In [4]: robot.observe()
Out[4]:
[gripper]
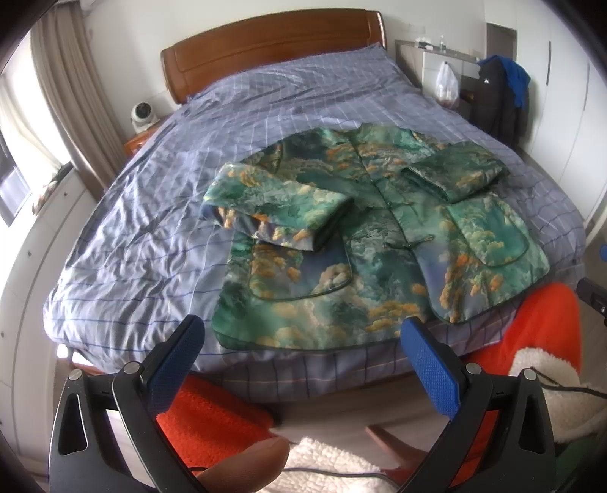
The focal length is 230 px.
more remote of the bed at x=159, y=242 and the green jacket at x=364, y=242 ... The bed
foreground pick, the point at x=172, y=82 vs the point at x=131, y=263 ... The point at x=131, y=263
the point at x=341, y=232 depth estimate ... 372 millimeters
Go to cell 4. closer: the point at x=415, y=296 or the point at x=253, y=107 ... The point at x=415, y=296
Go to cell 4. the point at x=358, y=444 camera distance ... 577 millimeters
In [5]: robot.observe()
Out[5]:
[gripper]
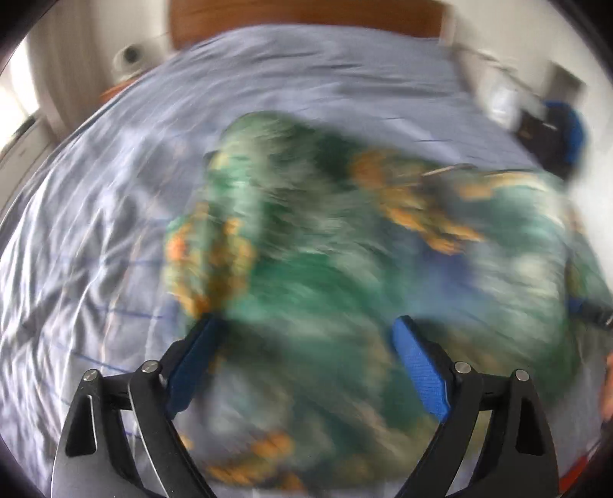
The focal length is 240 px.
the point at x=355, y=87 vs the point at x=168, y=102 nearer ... The point at x=168, y=102
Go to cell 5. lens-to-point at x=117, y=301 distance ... 171 millimeters
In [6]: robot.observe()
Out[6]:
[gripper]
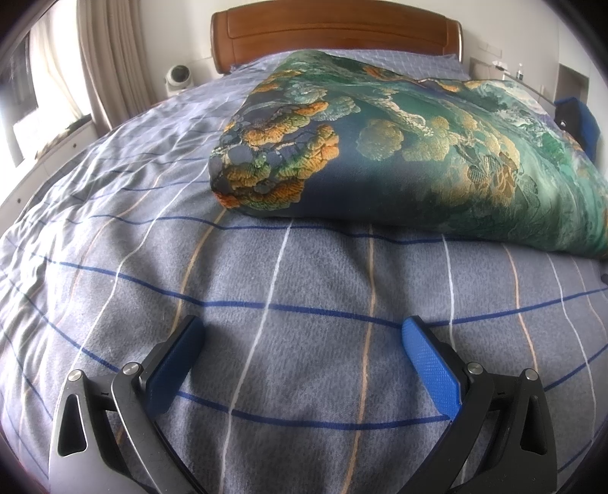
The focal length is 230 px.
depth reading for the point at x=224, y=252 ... 136 millimeters
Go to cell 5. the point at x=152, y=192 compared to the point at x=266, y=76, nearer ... The point at x=152, y=192
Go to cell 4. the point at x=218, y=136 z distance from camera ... 818 millimeters
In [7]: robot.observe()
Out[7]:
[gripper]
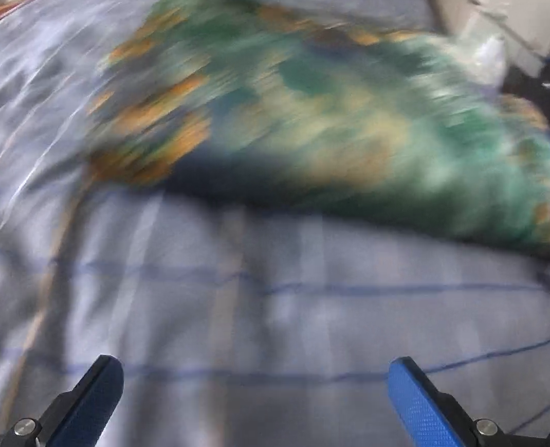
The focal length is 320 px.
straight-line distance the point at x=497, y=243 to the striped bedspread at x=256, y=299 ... 223 millimeters
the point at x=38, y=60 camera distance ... 303 millimeters
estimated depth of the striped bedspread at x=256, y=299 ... 162 millimeters
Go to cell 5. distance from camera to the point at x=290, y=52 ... 723 millimeters
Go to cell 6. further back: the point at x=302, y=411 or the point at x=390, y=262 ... The point at x=390, y=262
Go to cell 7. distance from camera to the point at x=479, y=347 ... 173 millimeters
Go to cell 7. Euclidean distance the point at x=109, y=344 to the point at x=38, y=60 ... 415 millimeters
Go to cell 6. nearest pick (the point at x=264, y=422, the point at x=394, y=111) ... The point at x=264, y=422
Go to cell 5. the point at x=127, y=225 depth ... 218 millimeters
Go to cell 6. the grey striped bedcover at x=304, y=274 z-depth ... 122 millimeters
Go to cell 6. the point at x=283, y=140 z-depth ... 106 millimeters
